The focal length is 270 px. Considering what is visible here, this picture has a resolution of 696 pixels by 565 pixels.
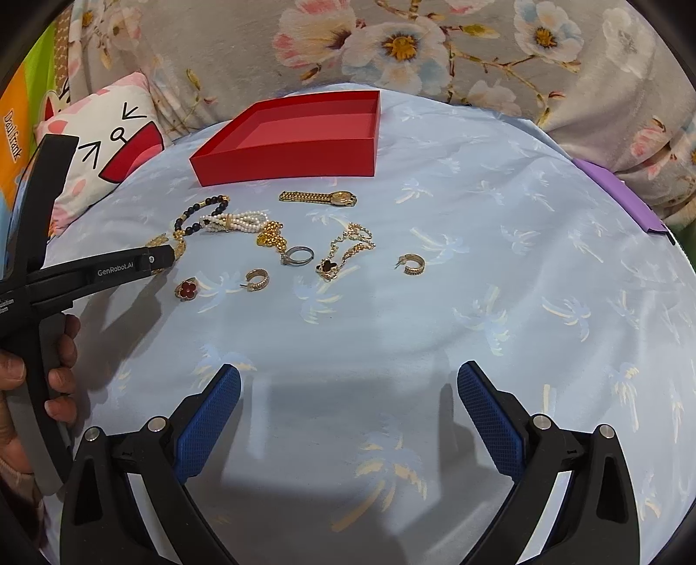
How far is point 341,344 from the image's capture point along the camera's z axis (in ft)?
0.480

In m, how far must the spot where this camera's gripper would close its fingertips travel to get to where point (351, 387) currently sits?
0.011

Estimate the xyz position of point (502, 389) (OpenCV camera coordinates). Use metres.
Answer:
(0.081, 0.052, 0.121)

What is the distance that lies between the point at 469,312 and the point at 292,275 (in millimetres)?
120

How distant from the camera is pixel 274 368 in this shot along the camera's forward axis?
138 millimetres

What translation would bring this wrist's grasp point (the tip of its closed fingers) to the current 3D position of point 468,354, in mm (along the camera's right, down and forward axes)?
(65, -2, 7)

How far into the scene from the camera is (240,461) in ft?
0.339

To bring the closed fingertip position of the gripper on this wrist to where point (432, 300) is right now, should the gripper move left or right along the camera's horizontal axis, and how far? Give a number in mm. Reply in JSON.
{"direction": "right", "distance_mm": 51}

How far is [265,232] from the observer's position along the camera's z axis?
220 mm

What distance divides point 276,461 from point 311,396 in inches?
1.49

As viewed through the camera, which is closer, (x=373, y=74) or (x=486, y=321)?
(x=486, y=321)

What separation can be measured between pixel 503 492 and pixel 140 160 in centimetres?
76.2

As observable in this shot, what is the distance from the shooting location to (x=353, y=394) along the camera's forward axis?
127 millimetres

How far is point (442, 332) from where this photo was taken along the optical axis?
148mm

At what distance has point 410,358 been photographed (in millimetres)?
138

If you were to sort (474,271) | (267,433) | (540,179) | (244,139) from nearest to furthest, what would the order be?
1. (267,433)
2. (474,271)
3. (540,179)
4. (244,139)

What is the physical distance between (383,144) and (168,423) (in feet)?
1.312

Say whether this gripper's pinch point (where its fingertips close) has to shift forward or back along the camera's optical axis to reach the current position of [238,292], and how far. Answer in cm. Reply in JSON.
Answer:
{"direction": "forward", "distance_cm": 4.8}

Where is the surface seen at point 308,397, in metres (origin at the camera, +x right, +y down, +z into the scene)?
(-0.021, 0.053, 0.127)

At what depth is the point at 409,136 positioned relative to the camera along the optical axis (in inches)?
14.54

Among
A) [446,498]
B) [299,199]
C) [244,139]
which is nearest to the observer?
[446,498]

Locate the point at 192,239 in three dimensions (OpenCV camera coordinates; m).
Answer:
(-0.153, -0.051, 0.227)

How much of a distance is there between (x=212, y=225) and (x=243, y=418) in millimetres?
181

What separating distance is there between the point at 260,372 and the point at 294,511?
0.076 meters

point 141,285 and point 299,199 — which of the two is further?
point 299,199

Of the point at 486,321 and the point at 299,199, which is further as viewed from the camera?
the point at 299,199

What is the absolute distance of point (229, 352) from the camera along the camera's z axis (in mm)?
145
